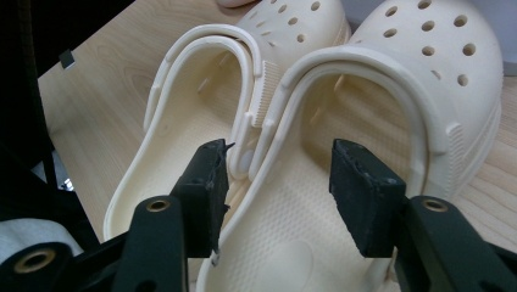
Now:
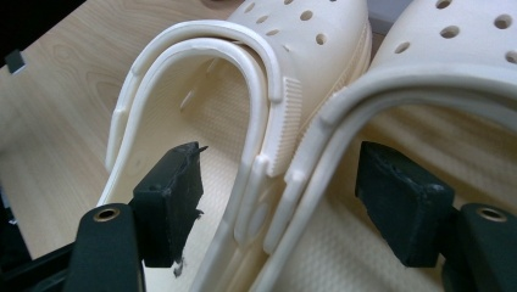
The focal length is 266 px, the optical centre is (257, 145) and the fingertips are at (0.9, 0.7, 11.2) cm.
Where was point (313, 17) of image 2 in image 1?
[298, 22]
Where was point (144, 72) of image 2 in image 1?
[173, 59]
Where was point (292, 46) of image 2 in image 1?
[277, 43]
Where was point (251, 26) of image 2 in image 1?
[251, 29]
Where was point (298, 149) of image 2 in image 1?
[269, 106]
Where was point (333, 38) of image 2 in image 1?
[310, 37]
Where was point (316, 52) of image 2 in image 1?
[295, 47]
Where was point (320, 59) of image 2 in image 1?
[297, 52]
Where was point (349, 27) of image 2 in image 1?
[324, 30]
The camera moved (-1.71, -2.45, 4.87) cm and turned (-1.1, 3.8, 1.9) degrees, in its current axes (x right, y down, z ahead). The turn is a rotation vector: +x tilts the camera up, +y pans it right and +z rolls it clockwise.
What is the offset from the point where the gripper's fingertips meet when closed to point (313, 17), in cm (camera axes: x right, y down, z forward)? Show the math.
Same point in image 1: (298, 22)
Lens distortion: small
With the camera's turn undone = (298, 22) rotated by (1.1, -3.8, -1.9) degrees = (276, 16)
Parallax in x = 276 − 313 = -37 px
Pixels from centre = 276 − 257 = 19 px
Depth = (focal length × move right − pixels from centre × move ahead) / parallax = (266 × (-1.71) − 19 × 4.87) / (-37) = (-454.86 − 92.53) / (-37) = -547.39 / (-37) = 14.8 cm
Right of the camera = (x − centre x) × depth / focal length = (313 − 257) × 14.8 / 266 = 3.1 cm
Down from the camera = (y − centre y) × depth / focal length = (17 − 145) × 14.8 / 266 = -7.1 cm
Offset = (right, down, depth) − fingertips = (3.1, -7.1, 14.8) − (0.9, 0.7, 11.2) = (2.2, -7.8, 3.6) cm
Between the fingers? no
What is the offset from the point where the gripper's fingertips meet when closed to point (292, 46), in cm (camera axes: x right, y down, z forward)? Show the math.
Same point in image 1: (277, 43)
Lens distortion: small
With the camera's turn undone = (277, 43) rotated by (1.1, -3.8, -1.9) degrees = (256, 37)
Parallax in x = 256 − 292 = -36 px
Pixels from centre = 256 − 257 = -1 px
Depth = (focal length × move right − pixels from centre × move ahead) / parallax = (266 × (-1.71) − (-1) × 4.87) / (-36) = (-454.86 − (-4.87)) / (-36) = -449.99 / (-36) = 12.5 cm
Right of the camera = (x − centre x) × depth / focal length = (292 − 257) × 12.5 / 266 = 1.6 cm
Down from the camera = (y − centre y) × depth / focal length = (46 − 145) × 12.5 / 266 = -4.7 cm
Offset = (right, down, depth) − fingertips = (1.6, -4.7, 12.5) − (0.9, 0.7, 11.2) = (0.7, -5.4, 1.3) cm
Between the fingers? no
